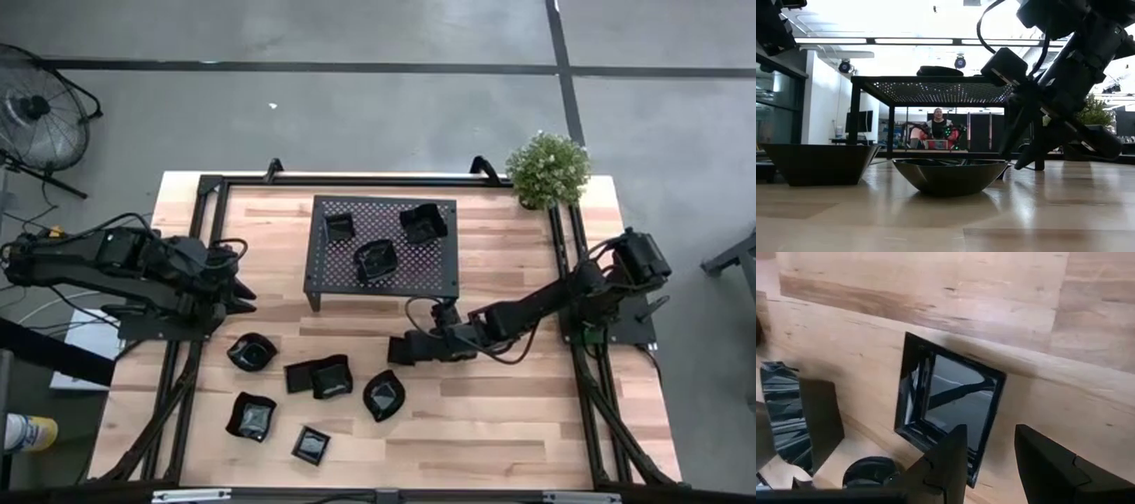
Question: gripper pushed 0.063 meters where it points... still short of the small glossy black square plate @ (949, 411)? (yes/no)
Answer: no

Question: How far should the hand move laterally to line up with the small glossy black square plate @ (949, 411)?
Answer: 0.022 meters to the left

